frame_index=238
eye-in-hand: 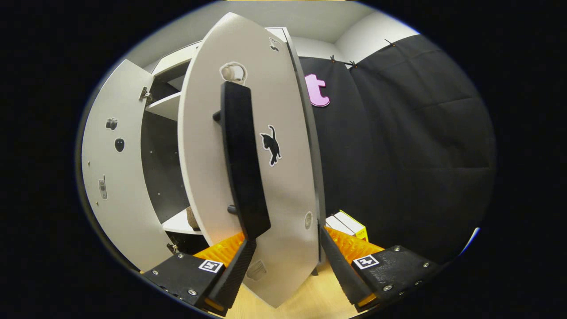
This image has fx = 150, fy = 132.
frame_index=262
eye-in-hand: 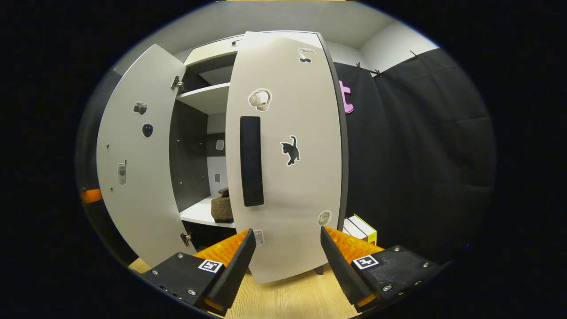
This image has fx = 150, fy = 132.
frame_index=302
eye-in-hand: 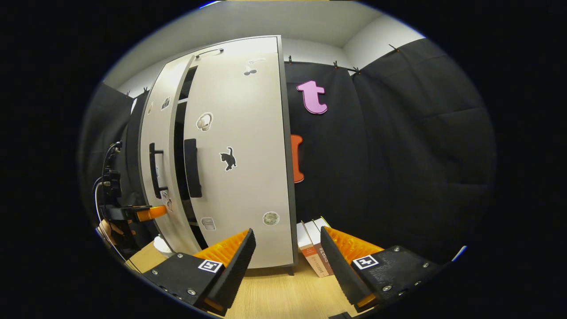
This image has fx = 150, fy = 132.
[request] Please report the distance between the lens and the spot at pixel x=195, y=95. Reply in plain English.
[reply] The spot at pixel x=195, y=95 is at a depth of 269mm.
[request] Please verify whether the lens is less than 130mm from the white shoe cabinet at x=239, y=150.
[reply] No
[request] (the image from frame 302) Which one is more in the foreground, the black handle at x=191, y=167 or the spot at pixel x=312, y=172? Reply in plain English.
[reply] Between the black handle at x=191, y=167 and the spot at pixel x=312, y=172, the one that comes first in depth is the black handle at x=191, y=167.
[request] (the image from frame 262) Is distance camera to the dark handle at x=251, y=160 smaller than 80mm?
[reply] No
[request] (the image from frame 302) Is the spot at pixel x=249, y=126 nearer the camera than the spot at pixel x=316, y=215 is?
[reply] Yes
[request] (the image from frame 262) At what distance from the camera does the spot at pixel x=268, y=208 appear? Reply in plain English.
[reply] The image puts the spot at pixel x=268, y=208 at a depth of 238mm.
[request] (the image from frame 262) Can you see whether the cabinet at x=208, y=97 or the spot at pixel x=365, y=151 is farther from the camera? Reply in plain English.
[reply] Checking the cabinet at x=208, y=97 against the spot at pixel x=365, y=151, the farther from the camera turns out to be the spot at pixel x=365, y=151.
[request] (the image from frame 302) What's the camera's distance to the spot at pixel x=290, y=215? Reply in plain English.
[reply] The camera is separated from the spot at pixel x=290, y=215 by 327mm.
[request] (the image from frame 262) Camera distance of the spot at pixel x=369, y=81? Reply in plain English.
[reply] From the lens, the spot at pixel x=369, y=81 is about 839mm away.
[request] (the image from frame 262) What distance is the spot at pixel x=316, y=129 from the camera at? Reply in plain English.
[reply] Seen from the camera, the spot at pixel x=316, y=129 lies at a depth of 253mm.
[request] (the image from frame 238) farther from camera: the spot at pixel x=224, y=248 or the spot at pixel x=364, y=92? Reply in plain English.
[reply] Ranking the spot at pixel x=224, y=248 and the spot at pixel x=364, y=92 by depth, the farther comes out as the spot at pixel x=364, y=92.
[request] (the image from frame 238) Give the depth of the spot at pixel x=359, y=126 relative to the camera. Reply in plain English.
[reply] The distance between the lens and the spot at pixel x=359, y=126 is 845mm.
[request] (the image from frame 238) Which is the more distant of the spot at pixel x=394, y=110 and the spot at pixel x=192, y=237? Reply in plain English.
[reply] Out of the spot at pixel x=394, y=110 and the spot at pixel x=192, y=237, the one further from the camera is the spot at pixel x=394, y=110.
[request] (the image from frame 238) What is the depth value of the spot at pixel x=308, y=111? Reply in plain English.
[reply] The spot at pixel x=308, y=111 has a depth from the camera of 298mm.
